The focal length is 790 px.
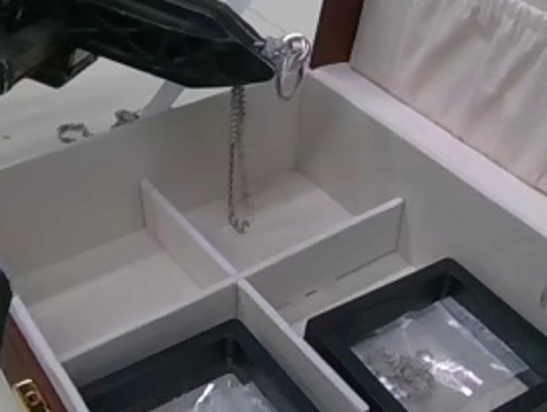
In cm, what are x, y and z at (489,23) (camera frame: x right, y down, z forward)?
(7.9, -6.7, 29.6)

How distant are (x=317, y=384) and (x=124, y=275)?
0.101 metres

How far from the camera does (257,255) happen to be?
0.326 metres

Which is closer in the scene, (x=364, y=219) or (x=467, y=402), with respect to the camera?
(x=467, y=402)

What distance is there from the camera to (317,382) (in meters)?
0.253

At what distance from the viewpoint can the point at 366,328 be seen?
284mm

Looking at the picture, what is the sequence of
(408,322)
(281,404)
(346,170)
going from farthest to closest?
1. (346,170)
2. (408,322)
3. (281,404)

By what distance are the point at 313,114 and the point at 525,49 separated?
0.310 feet

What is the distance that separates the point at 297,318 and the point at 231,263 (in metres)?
0.040

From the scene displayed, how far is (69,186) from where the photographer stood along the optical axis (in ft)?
0.994

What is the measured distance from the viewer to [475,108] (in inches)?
12.06

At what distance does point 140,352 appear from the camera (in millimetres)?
264

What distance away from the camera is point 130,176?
1.037ft

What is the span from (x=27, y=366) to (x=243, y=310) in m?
0.081

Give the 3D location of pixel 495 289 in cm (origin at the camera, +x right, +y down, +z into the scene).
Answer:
(7.9, 3.1, 28.8)

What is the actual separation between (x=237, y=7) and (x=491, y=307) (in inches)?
5.86

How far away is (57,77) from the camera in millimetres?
311

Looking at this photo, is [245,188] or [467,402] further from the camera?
[245,188]

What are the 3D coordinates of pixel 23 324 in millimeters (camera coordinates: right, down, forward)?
(-74, 35, 228)

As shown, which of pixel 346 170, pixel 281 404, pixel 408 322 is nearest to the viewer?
pixel 281 404

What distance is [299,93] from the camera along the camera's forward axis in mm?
348

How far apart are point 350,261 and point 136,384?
0.328 feet
